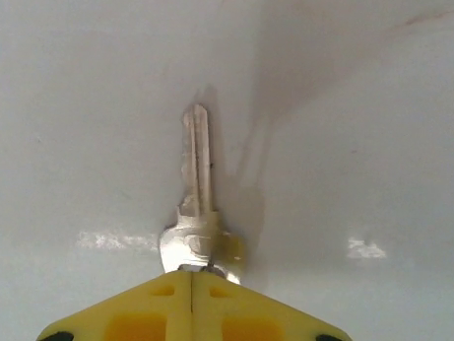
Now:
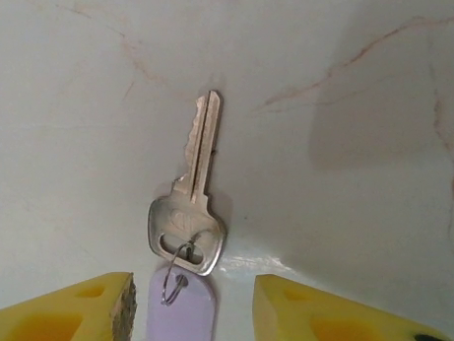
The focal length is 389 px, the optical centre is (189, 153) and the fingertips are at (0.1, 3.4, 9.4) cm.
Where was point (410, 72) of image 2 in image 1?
out of view
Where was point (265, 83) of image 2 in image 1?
[411, 0]
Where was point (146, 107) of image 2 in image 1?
[251, 17]
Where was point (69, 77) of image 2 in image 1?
out of view
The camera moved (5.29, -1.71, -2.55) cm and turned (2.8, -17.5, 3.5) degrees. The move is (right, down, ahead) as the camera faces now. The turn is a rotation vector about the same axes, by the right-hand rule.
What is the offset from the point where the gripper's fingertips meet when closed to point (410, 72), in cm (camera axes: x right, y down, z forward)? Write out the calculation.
Match in image 1: out of view, so can't triangulate
Depth by eye: about 8.1 cm
Right of the camera = (x - centre x) * depth / focal length = (410 - 189) * 8.1 / 389 = 4.6 cm
Down from the camera = (y - centre y) * depth / focal length = (72 - 153) * 8.1 / 389 = -1.7 cm
From the fingertips = (right, down, depth) - fingertips = (4.6, -1.7, 8.1) - (0.1, 3.4, 9.4) = (4.5, -5.1, -1.3) cm
Is that point where the fingertips would close? no
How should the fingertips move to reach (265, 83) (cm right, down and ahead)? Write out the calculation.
Match in image 1: (411, 0)
Lens distortion: small
Corrected for the turn = (411, 0) rotated by (-2.8, 17.5, -3.5) degrees = (588, -36)
Shift in x = 588 - 265 = 323 px
Pixels from centre = 588 - 189 = 399 px
Depth = (focal length * move right - pixels from centre * move ahead) / shift = (389 * 5.29 - 399 * (-2.55)) / 323 = (2057.81 - (-1017.45)) / 323 = 3075.26 / 323 = 9.5 cm
Right of the camera = (x - centre x) * depth / focal length = (265 - 189) * 9.5 / 389 = 1.9 cm
Down from the camera = (y - centre y) * depth / focal length = (83 - 153) * 9.5 / 389 = -1.7 cm
From the fingertips = (right, down, depth) - fingertips = (1.9, -1.7, 9.5) - (0.1, 3.4, 9.4) = (1.8, -5.1, 0.1) cm
Is that point where the fingertips would close? no
